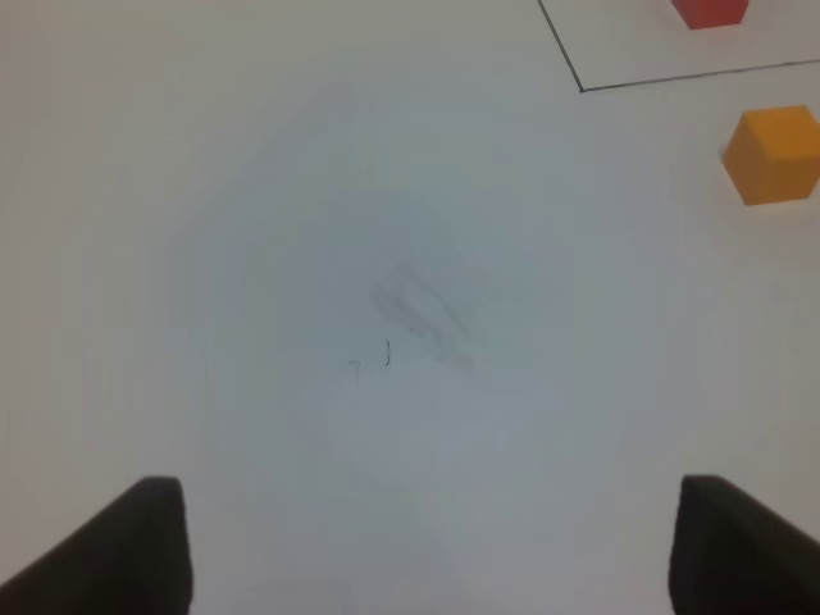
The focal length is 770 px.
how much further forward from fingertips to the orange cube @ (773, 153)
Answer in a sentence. Depth-wise, along the approach, the orange cube @ (773, 153) lies in front of the fingers by 33.9 centimeters.
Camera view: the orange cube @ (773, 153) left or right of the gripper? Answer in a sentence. Aligning the TCP with the orange cube @ (773, 153) requires a shift to the right.
